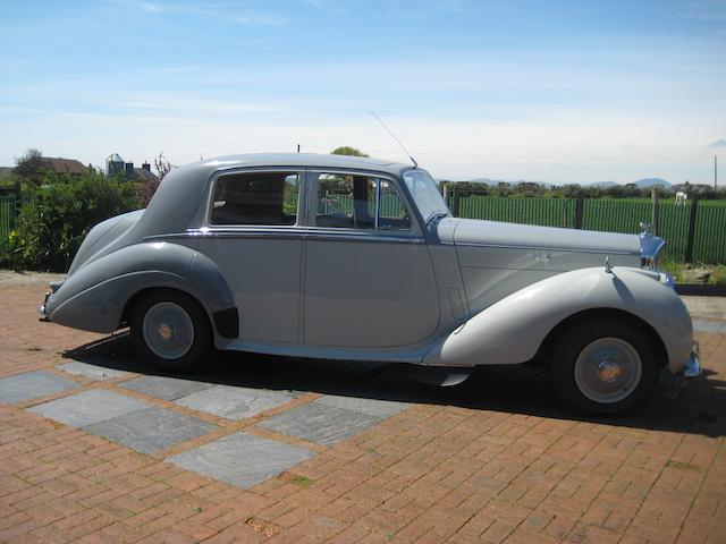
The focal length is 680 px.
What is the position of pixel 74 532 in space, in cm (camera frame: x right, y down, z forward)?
(-139, 125, 328)

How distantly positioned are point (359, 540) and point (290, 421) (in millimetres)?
1684

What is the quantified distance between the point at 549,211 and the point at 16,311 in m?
9.84

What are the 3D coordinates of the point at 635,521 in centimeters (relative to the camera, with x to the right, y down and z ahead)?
(138, 127, 346)

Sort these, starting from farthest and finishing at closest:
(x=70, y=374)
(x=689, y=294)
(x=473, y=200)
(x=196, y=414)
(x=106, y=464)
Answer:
(x=473, y=200)
(x=689, y=294)
(x=70, y=374)
(x=196, y=414)
(x=106, y=464)

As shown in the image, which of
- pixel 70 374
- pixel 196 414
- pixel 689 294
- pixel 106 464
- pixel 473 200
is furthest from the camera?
pixel 473 200

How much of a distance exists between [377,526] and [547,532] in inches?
32.8

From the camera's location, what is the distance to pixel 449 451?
4.34 m

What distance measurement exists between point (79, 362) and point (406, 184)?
339cm

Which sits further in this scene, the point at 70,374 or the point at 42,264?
the point at 42,264

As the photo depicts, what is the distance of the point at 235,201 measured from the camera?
5875 millimetres

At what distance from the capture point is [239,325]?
5754mm

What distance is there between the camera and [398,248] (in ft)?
17.7

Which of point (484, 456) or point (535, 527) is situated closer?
point (535, 527)

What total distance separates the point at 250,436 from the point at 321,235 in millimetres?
1783

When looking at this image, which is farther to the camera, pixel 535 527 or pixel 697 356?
pixel 697 356

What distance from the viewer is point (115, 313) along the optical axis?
5.98m

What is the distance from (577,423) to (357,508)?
6.88ft

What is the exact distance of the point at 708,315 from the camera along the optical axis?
8.83 meters

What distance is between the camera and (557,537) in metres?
3.29

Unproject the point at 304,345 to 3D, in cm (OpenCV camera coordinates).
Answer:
(-48, 60, 564)

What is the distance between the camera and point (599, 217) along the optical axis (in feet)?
44.6

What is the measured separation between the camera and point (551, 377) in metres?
5.08
